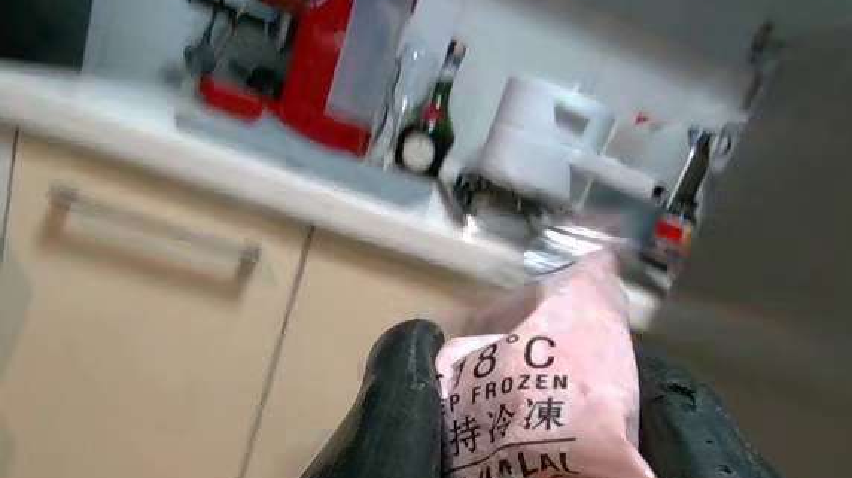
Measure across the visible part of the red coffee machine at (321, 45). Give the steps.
Actual size ≈ 28.6 cm
Endpoints: (211, 10), (394, 69)
Apparent size = √((394 − 211)² + (69 − 10)²) = 192 px
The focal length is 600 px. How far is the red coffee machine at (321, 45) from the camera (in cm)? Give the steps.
Distance = focal length × actual size ÷ apparent size = 600 × 28.6 ÷ 192 = 89.4 cm
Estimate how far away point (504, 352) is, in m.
0.075
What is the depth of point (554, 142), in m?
0.907
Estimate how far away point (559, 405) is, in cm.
6.7
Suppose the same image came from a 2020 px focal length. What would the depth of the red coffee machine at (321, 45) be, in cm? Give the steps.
Distance = focal length × actual size ÷ apparent size = 2020 × 28.6 ÷ 192 = 300.9 cm
